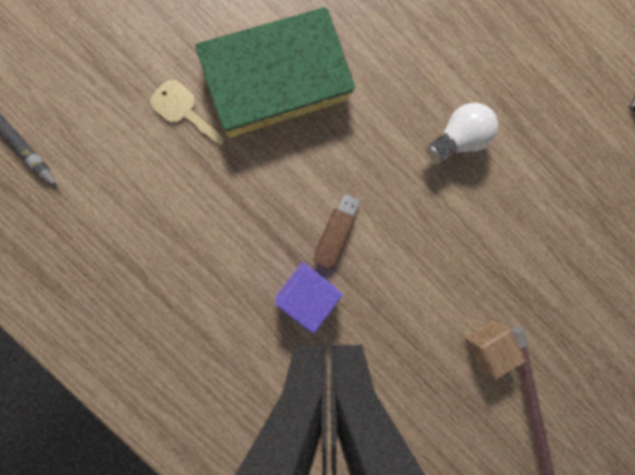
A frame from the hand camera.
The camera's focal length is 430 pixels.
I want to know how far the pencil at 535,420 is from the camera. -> 333mm.
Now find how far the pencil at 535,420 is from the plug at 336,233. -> 204mm.
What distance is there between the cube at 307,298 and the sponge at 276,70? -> 153mm.
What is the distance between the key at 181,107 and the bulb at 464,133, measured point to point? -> 200mm.
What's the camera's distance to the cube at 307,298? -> 289mm.
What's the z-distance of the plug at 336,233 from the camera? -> 311mm.
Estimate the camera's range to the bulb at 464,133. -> 297mm.
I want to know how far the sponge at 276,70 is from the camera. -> 283mm.
